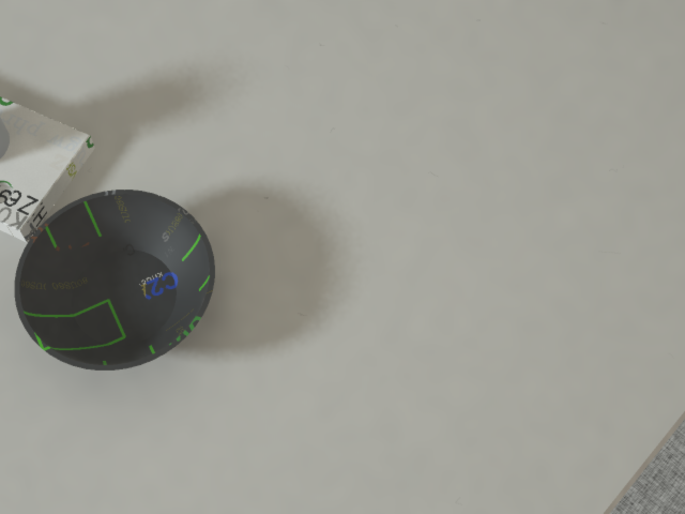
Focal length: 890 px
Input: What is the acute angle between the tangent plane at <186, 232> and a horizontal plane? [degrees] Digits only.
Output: 57
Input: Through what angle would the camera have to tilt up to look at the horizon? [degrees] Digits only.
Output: 63
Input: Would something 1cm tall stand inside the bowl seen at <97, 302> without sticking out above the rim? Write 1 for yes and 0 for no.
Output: 1
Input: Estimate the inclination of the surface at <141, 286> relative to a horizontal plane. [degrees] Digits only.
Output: 0
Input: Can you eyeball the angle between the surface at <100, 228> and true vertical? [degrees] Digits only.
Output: 42
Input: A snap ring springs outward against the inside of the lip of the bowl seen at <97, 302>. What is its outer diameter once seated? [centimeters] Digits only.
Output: 8
